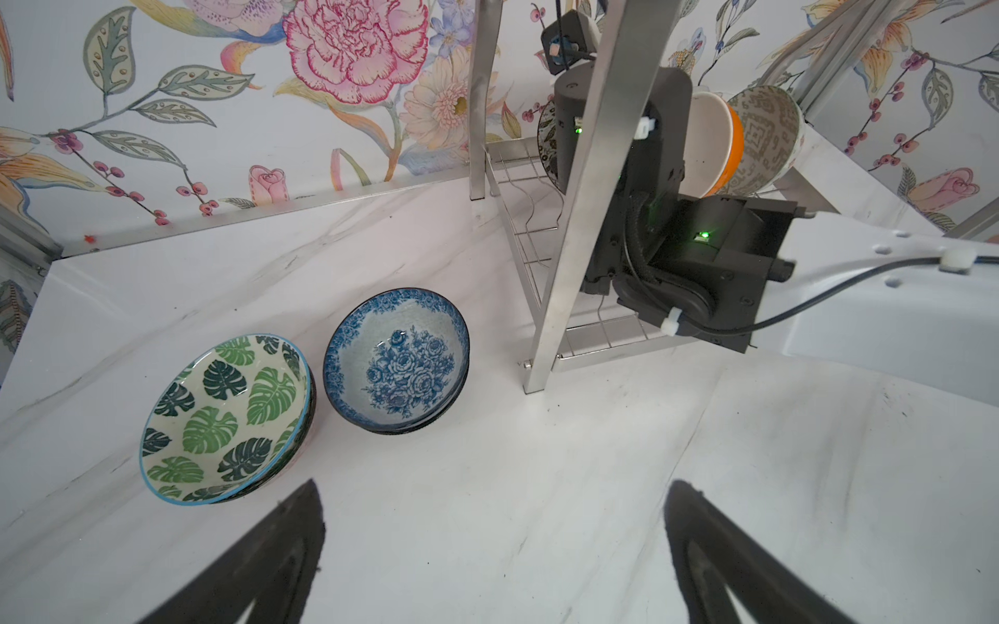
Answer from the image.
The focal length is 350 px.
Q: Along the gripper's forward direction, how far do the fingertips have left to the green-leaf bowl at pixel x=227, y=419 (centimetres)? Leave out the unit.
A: 16.4
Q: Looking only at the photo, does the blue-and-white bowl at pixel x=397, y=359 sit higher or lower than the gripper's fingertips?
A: higher
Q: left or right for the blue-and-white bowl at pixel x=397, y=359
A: left
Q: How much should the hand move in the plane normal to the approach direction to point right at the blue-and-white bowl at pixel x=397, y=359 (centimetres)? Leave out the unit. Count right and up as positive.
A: (-9.1, -10.2)
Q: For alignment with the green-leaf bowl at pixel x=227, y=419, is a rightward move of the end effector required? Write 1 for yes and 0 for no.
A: 0
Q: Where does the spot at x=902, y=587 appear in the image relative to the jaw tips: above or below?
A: below
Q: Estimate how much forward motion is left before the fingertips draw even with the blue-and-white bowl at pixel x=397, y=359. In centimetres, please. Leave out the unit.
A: 20.7
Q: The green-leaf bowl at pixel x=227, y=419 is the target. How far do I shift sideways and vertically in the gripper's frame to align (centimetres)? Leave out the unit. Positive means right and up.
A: (-23.0, -13.0)
